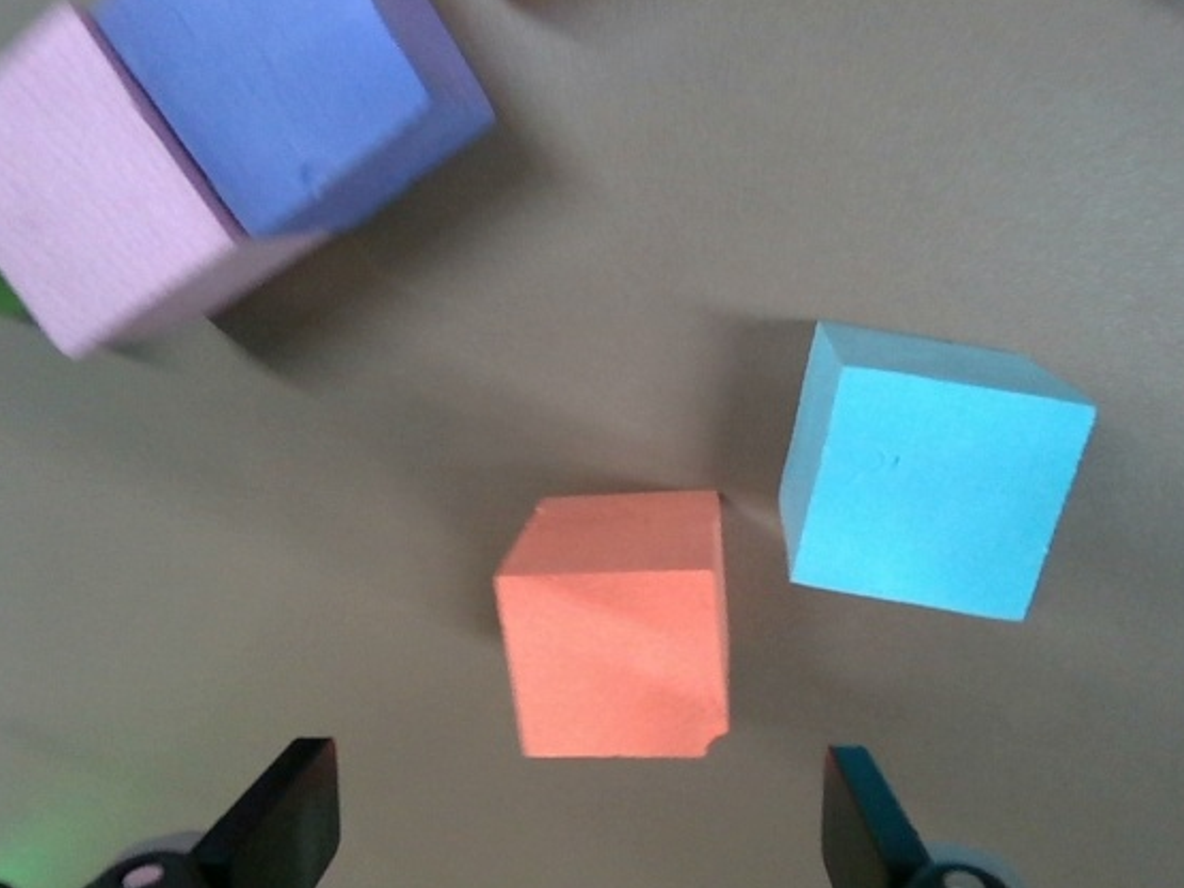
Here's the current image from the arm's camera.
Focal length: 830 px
- How much is the distance from the light blue block at <933, 474> to the orange block at <613, 626>?
(1) 0.40 m
(2) 0.19 m
(3) 0.09 m
- 3
- Camera distance of the light blue block at <933, 474>?
(1) 0.10 m
(2) 0.20 m
(3) 0.03 m
(4) 0.05 m
- 2
- What distance is the orange block at <613, 626> from the camera at?
(1) 0.22 m
(2) 0.15 m
- 1
- the orange block at <613, 626> how wide
(1) 0.03 m
(2) 0.06 m
- 2
